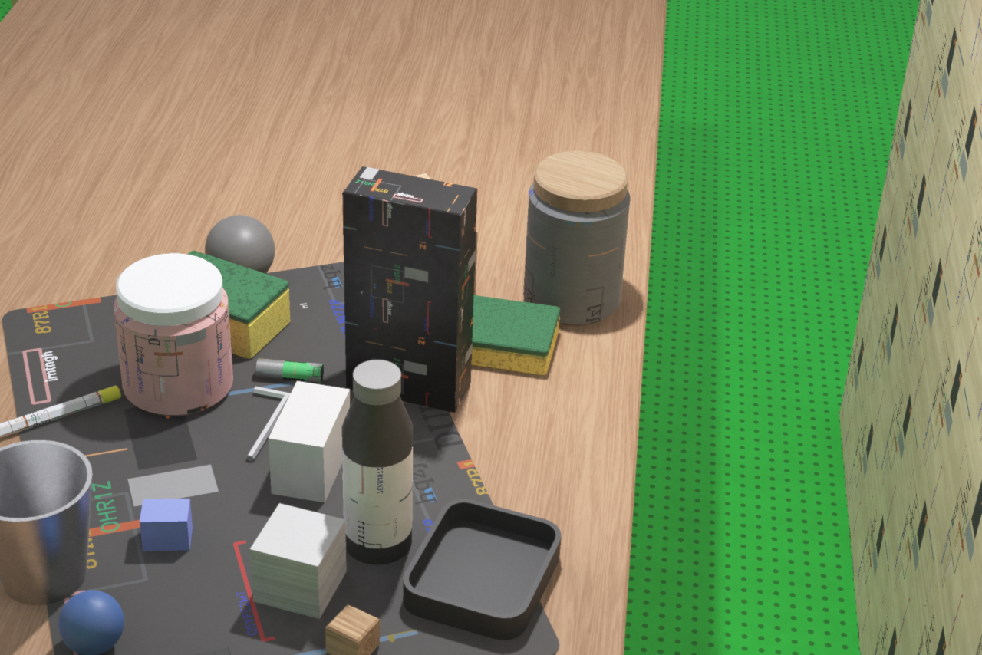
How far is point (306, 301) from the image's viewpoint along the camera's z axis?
4.536 feet

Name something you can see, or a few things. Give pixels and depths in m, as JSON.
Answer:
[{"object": "hex key", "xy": [271, 421], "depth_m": 1.247}, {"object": "cup", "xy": [52, 538], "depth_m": 1.058}]

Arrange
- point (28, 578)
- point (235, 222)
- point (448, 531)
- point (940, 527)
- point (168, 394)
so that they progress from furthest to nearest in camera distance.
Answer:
1. point (940, 527)
2. point (235, 222)
3. point (168, 394)
4. point (448, 531)
5. point (28, 578)

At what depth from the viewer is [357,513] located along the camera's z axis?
43.88 inches

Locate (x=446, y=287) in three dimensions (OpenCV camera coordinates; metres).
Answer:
(-0.031, -0.028, 1.208)

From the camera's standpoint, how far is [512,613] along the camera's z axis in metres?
1.08

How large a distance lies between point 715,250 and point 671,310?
0.19 m

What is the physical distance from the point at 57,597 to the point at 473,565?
0.27 meters

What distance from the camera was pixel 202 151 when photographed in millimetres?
1576

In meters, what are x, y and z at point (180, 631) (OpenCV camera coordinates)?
(-0.196, 0.193, 1.081)

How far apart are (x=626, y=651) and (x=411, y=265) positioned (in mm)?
926

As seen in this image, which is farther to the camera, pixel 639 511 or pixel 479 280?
pixel 639 511

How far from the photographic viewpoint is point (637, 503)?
7.270 feet

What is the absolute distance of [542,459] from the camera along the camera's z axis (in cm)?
123.3

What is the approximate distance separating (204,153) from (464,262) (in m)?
0.46

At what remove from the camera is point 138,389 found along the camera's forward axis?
4.079 feet

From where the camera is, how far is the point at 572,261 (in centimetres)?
132.7

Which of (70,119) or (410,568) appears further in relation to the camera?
(70,119)
